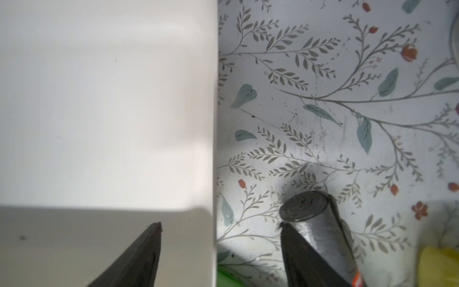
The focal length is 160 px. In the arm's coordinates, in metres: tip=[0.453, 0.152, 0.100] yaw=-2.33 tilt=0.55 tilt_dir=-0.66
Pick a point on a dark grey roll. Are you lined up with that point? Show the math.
Dark grey roll: pixel (316, 218)
Going straight down, the gripper lands at: (227, 197)
Error right in the picture ~ 0.073 m
Error up in the picture ~ -0.004 m
Picture right, in the arm's axes = (cos(yaw), sin(yaw)) = (cos(-2.33), sin(-2.33)) = (-0.688, -0.725)
Picture up, in the arm's axes = (-sin(yaw), cos(yaw)) = (0.725, -0.688)
Move = error right * picture right + error up * picture up = 0.073 * (-0.688, -0.725) + (-0.004) * (0.725, -0.688) = (-0.053, -0.050) m
Target = tip + move = (0.453, 0.152) + (-0.053, -0.050) = (0.400, 0.102) m
Distance to move = sqrt((-0.053)**2 + (-0.050)**2) = 0.073 m
Lined up (within 0.02 m)? 0.073 >= 0.02, so no
